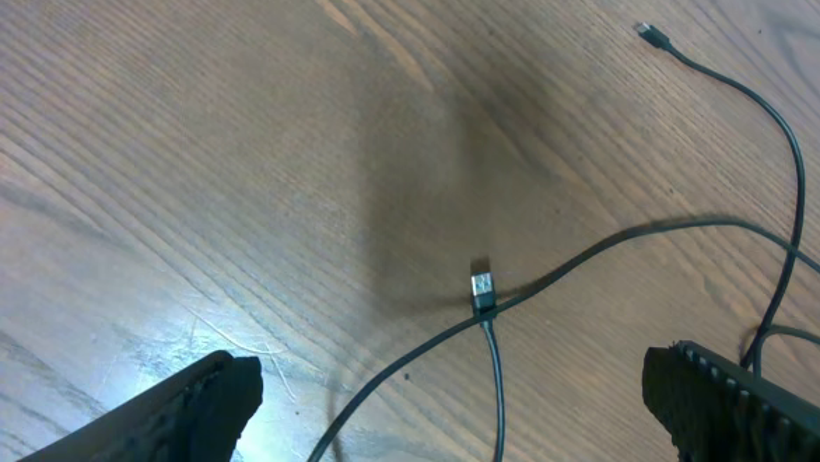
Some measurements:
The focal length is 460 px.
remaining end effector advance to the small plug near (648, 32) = 307 mm
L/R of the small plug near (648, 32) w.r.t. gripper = Right
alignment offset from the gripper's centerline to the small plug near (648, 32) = Right 153 mm and up 41 mm
